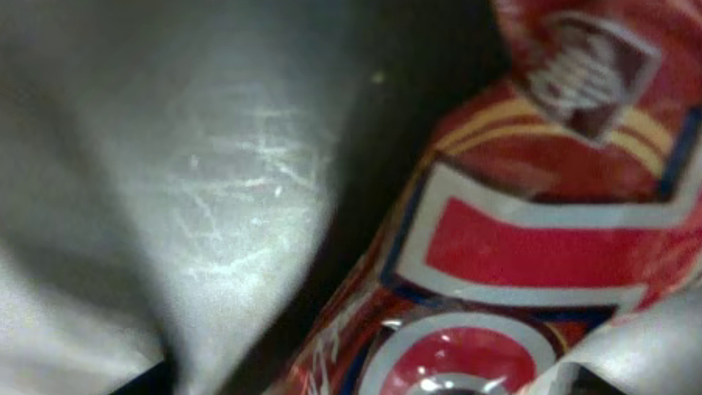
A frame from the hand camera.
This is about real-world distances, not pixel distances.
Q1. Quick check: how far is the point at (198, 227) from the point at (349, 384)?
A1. 3.0 centimeters

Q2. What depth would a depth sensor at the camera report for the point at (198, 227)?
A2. 7.2 centimeters

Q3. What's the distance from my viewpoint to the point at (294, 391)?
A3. 7.2 centimeters

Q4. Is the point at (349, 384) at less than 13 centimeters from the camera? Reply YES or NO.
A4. YES

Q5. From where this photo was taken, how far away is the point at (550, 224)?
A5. 5.4 centimeters

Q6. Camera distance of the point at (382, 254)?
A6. 6.3 centimeters

